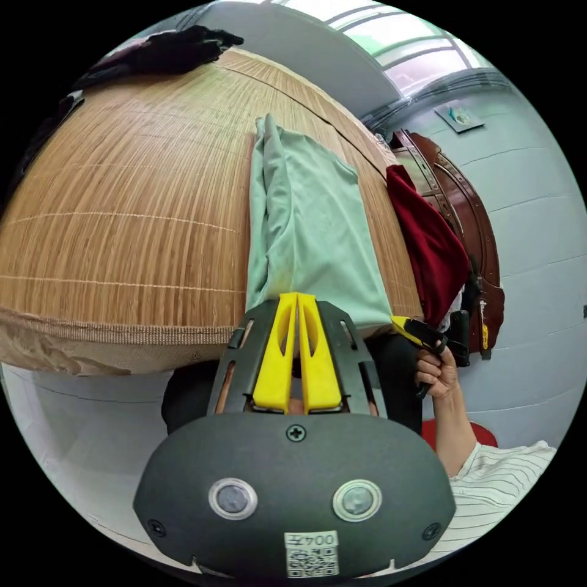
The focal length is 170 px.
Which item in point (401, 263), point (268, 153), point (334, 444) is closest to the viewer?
point (334, 444)

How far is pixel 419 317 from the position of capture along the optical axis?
0.66 metres

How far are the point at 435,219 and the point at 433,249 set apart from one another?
150 millimetres

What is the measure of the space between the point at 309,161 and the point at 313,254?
0.817 feet

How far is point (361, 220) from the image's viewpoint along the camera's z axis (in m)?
0.41

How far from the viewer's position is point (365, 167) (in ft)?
2.14

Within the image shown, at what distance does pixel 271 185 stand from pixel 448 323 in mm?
1197

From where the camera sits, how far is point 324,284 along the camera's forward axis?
270mm

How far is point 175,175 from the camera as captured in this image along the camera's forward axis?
0.16 m

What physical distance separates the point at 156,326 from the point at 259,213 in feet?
0.58

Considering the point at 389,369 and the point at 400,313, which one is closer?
the point at 389,369

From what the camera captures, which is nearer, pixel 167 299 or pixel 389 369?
pixel 167 299

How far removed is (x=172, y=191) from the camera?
157 millimetres

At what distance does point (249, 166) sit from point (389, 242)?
1.809 ft

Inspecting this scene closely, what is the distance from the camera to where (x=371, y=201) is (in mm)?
555

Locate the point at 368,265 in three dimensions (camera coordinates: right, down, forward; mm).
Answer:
(170, -79, 377)

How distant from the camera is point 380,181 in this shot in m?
0.74

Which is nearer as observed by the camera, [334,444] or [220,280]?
[334,444]

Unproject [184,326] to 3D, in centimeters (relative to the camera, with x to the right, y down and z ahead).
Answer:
(-11.1, 2.7, 15.2)

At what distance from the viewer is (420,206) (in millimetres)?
647

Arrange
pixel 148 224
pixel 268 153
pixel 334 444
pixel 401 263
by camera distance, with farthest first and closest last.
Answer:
pixel 401 263 → pixel 268 153 → pixel 148 224 → pixel 334 444

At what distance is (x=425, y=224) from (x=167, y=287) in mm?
1000

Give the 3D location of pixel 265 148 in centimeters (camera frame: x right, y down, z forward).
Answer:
(-4.8, -24.4, 21.5)
